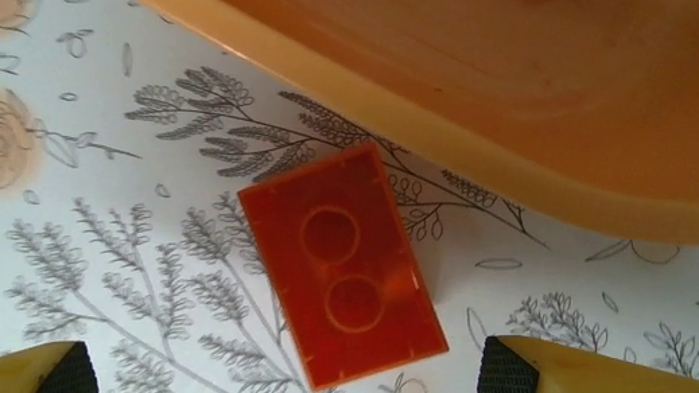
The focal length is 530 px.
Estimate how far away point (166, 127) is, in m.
0.14
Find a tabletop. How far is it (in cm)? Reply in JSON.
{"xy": [49, 178], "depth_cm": 14.3}
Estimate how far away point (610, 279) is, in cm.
12.9
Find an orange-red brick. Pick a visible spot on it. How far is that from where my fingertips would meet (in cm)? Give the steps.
Where the fingertips would meet: at (288, 364), depth ≈ 9.3 cm
Orange-red brick: at (342, 265), depth ≈ 11.4 cm
Forward = object depth - fingertip depth = 11.4 - 9.3 = 2.1 cm
Right of the fingertips ≈ 1.2 cm
Down from the fingertips ≈ -1.3 cm
Total distance = √(forward² + right² + down²) = √(2.1² + 1.2² + (-1.3)²) = 2.7 cm
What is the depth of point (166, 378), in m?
0.14
